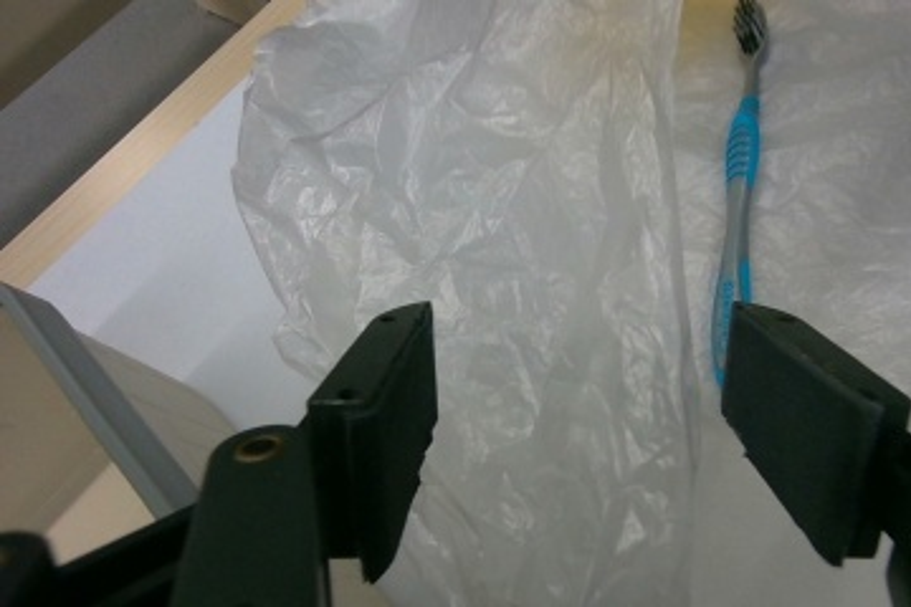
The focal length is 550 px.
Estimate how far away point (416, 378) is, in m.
0.088
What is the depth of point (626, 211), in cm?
22.8
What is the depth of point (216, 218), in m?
0.298
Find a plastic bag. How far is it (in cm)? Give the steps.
Pixel: (456, 175)
Edge pixels: (284, 302), (684, 302)
Span in the image = 684 − 284 = 400 px
True span ≈ 17.5 cm
Depth = focal length × true span ÷ span in the image = 550 × 17.5 ÷ 400 = 24.1 cm
